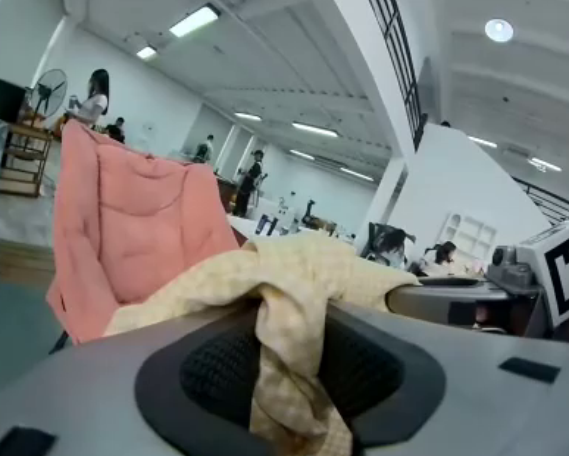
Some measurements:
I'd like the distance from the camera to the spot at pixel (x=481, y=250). 3.522 metres, roughly.
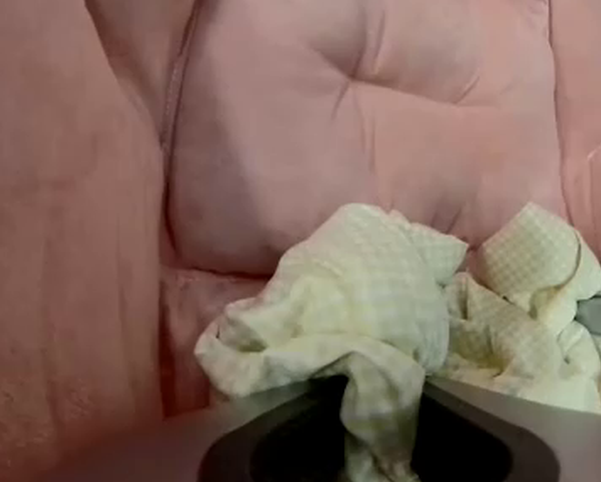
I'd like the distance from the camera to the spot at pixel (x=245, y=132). 0.138 metres, roughly.
